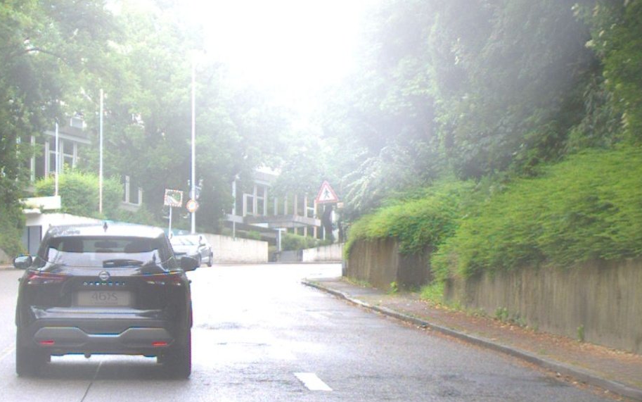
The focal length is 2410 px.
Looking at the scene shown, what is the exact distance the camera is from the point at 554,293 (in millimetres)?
38600

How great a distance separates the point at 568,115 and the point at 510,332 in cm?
711

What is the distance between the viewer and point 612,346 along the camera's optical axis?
30695mm

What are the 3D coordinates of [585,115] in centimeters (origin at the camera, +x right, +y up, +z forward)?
(473, 150, 4355)

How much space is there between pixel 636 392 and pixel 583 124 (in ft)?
65.4

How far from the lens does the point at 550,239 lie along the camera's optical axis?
38156mm

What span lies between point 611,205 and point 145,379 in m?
10.0

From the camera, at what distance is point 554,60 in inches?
1556

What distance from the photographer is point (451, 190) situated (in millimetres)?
63930

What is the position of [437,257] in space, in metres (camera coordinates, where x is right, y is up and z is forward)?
(2.93, -1.41, 61.00)

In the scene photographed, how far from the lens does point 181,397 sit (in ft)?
69.4

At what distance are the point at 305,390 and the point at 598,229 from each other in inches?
439

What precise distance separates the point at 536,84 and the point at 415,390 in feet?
63.1

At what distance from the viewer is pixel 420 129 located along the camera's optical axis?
67992mm

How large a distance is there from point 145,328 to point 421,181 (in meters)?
41.5

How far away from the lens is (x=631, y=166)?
32.9 metres

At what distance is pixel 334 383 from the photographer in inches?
935

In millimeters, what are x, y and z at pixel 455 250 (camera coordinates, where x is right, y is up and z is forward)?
(2779, -1010, 50075)
